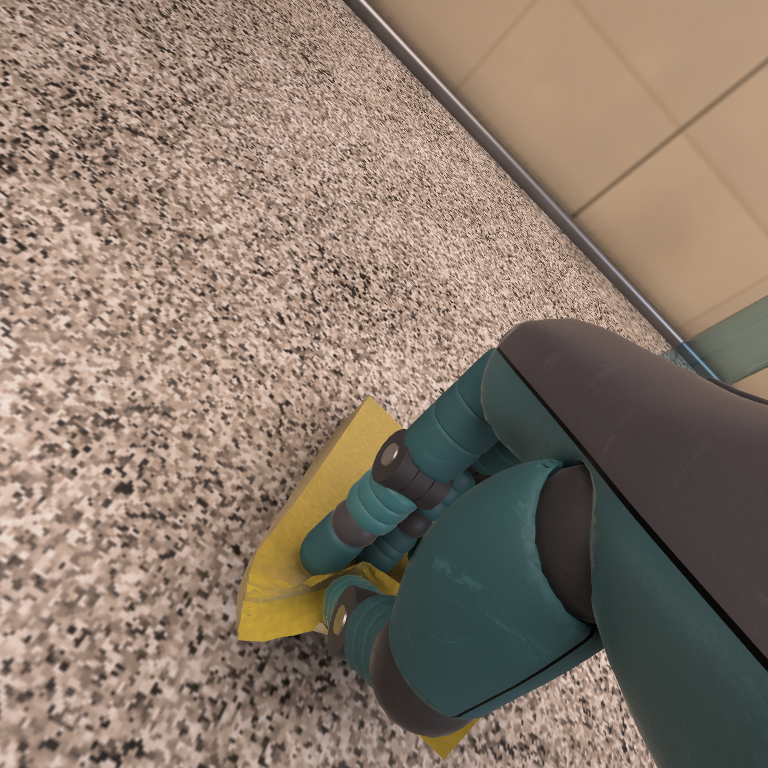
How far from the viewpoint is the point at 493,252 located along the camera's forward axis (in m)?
0.489

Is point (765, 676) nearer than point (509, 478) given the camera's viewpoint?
Yes

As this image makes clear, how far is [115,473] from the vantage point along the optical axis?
204 mm

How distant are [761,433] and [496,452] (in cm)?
9.7

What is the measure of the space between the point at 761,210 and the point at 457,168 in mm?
303

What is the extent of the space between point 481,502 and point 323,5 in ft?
1.824

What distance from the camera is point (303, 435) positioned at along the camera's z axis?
0.266 meters

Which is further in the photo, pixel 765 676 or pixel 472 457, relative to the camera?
pixel 472 457

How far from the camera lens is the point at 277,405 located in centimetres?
26.4

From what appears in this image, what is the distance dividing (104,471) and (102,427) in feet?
0.055

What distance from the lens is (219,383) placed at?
0.250 m

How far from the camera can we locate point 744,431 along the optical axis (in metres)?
0.066

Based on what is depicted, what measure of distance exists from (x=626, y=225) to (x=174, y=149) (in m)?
0.478

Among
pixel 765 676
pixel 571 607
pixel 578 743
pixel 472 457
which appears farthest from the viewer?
pixel 578 743

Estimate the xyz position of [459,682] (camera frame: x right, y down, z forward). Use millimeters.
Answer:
(12, 46, 91)

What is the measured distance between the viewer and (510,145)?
59.7cm

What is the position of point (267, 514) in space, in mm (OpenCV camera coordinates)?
(-46, 52, 234)

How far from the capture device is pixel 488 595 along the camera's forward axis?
0.083 metres

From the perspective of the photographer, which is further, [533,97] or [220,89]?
[533,97]

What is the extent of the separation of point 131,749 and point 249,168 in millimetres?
283

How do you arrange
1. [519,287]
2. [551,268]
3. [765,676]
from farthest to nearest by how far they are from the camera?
[551,268] → [519,287] → [765,676]

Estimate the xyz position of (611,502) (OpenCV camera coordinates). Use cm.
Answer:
(2.8, 1.4, 7.2)

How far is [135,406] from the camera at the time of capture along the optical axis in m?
0.221
